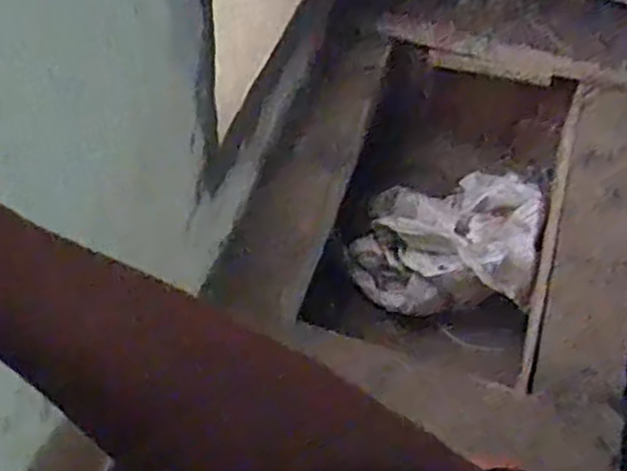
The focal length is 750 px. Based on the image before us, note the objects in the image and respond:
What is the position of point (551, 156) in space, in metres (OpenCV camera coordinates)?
(0.406, -0.129, 1.330)

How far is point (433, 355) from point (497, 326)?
12.1 cm

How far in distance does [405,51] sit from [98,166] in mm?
813

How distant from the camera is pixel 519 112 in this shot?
1332mm

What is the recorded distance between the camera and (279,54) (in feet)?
3.542

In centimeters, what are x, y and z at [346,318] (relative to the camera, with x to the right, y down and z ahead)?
(5.7, 14.2, 127.3)

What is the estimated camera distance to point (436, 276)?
1193 millimetres

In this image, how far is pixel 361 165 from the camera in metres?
1.338

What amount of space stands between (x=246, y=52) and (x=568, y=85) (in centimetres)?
55.9

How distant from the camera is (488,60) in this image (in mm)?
1329

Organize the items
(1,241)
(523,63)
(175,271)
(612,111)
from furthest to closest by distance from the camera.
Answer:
(523,63)
(612,111)
(175,271)
(1,241)

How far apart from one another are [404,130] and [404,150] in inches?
1.34

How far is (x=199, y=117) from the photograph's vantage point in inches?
34.14

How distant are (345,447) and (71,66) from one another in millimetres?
404

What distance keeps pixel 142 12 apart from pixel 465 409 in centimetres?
60.4

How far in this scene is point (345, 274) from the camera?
1264 mm

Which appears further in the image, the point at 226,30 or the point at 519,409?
the point at 226,30

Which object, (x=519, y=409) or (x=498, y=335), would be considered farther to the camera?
(x=498, y=335)

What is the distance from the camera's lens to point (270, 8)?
1082 mm

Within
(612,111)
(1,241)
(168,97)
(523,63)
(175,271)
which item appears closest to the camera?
(1,241)

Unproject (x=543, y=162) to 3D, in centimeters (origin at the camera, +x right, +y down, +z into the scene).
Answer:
(39.6, -12.0, 134.0)

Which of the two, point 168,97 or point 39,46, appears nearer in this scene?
point 39,46

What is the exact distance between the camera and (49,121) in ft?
1.849
